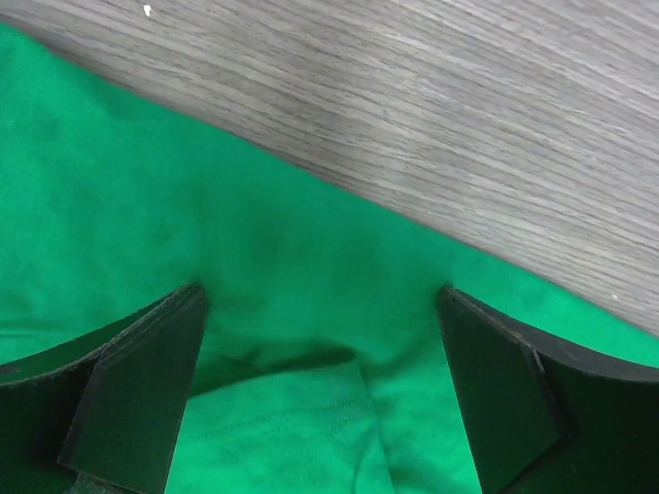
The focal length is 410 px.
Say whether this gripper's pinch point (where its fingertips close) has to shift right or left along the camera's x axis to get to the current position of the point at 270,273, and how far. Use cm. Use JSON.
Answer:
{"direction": "left", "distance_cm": 1.8}

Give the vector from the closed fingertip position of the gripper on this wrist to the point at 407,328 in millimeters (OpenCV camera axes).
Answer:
(33, 13, 10)

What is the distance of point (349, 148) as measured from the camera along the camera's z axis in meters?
0.151

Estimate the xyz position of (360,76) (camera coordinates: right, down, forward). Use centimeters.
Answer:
(1.1, -6.2, 14.5)

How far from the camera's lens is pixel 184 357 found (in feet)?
0.422

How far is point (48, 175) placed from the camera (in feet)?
0.432

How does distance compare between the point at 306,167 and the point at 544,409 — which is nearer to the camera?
the point at 544,409

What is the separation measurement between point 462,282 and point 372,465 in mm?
82

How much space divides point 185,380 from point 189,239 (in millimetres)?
48

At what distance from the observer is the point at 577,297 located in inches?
6.78

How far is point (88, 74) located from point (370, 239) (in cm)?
11.0

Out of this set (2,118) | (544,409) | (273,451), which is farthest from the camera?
(273,451)

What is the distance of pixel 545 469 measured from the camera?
7.9 centimetres

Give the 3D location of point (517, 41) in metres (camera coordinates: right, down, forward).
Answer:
(0.069, -0.076, 0.147)

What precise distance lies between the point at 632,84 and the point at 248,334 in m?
0.176

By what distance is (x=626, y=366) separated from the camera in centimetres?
7.8

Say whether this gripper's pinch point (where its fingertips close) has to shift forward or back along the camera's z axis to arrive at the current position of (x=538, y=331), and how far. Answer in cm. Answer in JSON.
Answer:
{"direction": "back", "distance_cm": 4.9}

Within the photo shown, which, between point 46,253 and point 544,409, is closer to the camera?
point 544,409

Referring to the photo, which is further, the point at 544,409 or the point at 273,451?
the point at 273,451

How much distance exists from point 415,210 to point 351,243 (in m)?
0.031

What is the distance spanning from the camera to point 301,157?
0.492 ft

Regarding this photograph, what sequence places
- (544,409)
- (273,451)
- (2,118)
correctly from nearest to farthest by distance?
(544,409) → (2,118) → (273,451)

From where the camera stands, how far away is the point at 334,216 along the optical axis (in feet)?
0.478

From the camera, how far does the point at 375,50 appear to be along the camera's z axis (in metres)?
0.143

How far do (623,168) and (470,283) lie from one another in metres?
0.079

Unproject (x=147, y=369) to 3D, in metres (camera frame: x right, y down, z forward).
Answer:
(-0.046, 0.031, 0.102)

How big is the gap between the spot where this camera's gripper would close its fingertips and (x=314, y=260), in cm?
1.4
